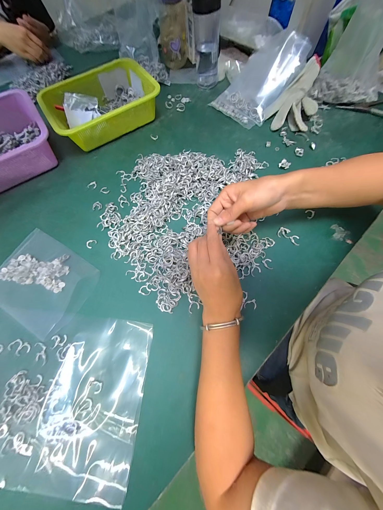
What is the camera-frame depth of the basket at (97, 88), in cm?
44.9
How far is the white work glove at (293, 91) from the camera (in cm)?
44.4
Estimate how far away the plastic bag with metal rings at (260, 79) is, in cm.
46.9
